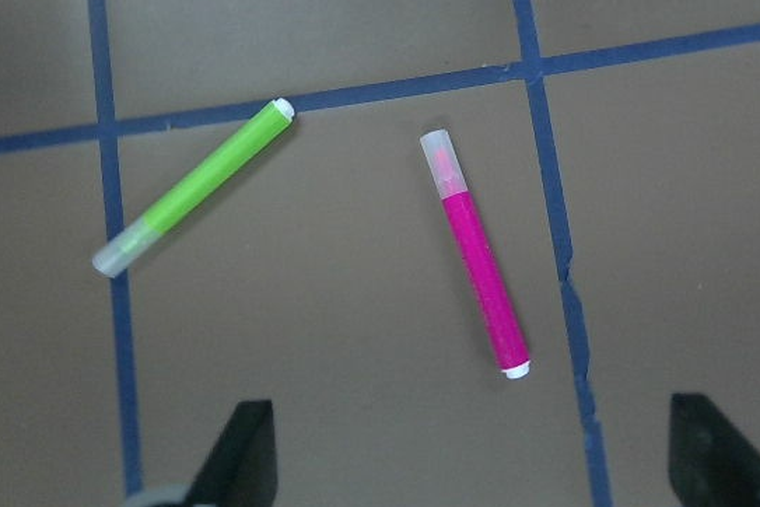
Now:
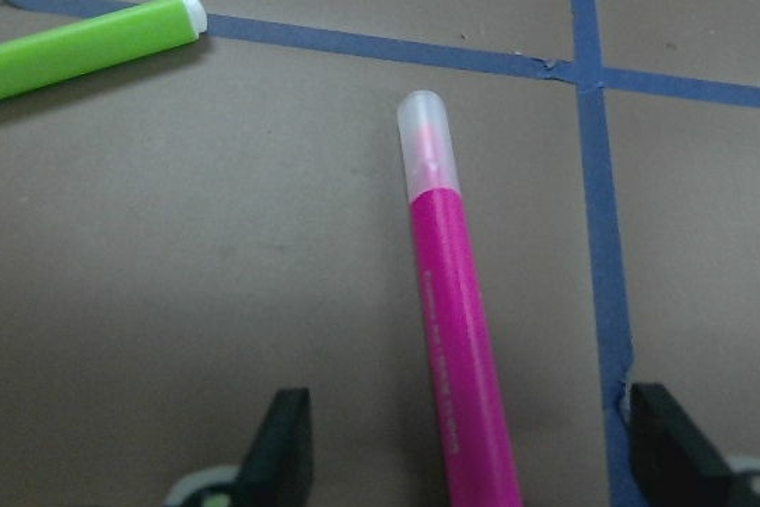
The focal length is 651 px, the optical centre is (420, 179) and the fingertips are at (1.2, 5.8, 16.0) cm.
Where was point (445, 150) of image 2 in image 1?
[455, 166]
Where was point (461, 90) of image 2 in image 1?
[454, 107]
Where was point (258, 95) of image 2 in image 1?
[338, 150]
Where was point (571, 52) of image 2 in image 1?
[519, 52]
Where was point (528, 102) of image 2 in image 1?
[496, 105]
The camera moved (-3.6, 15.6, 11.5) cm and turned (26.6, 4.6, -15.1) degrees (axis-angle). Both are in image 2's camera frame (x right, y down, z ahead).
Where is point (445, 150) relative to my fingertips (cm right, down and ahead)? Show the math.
Same point in image 1: (455, 166)
Lens distortion: small
With the camera's turn undone = (455, 166) rotated by (-26.6, -4.6, 15.1) degrees = (362, 489)
Parallax in y = 489 - 150 = 339 px
Pixels from centre = 489 - 179 = 310 px
Depth = (focal length · move down - pixels from centre · move ahead) / parallax = (651 · 15.6 - 310 · 11.5) / 339 = (10155.6 - 3565) / 339 = 6590.6 / 339 = 19.4 cm
Right of the camera = (x - centre x) · depth / focal length = (445 - 420) · 19.4 / 651 = 0.7 cm
Down from the camera = (y - centre y) · depth / focal length = (150 - 179) · 19.4 / 651 = -0.9 cm
From the fingertips = (right, down, depth) - fingertips = (0.7, -0.9, 19.4) - (1.2, 5.8, 16.0) = (-0.5, -6.7, 3.4) cm
Between the fingers? no
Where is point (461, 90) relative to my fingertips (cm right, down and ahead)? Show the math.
Same point in image 1: (454, 107)
Lens distortion: small
With the camera's turn undone = (454, 107) rotated by (-26.6, -4.6, 15.1) degrees = (378, 421)
Parallax in y = 421 - 90 = 331 px
Pixels from centre = 421 - 179 = 242 px
Depth = (focal length · move down - pixels from centre · move ahead) / parallax = (651 · 15.6 - 242 · 11.5) / 331 = (10155.6 - 2783) / 331 = 7372.6 / 331 = 22.3 cm
Right of the camera = (x - centre x) · depth / focal length = (461 - 420) · 22.3 / 651 = 1.4 cm
Down from the camera = (y - centre y) · depth / focal length = (90 - 179) · 22.3 / 651 = -3.0 cm
From the fingertips = (right, down, depth) - fingertips = (1.4, -3.0, 22.3) - (1.2, 5.8, 16.0) = (0.2, -8.8, 6.3) cm
Between the fingers? no
